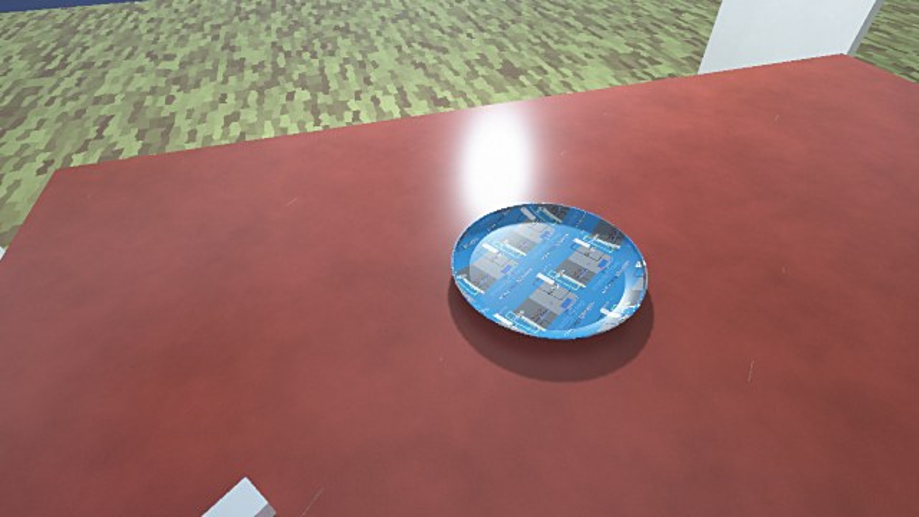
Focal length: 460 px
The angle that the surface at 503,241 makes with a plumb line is 90°.
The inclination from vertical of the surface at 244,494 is 90°.
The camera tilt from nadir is 46°.
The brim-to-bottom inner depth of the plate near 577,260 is 0.9 cm.
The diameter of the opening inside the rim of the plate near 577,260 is 14.0 cm.
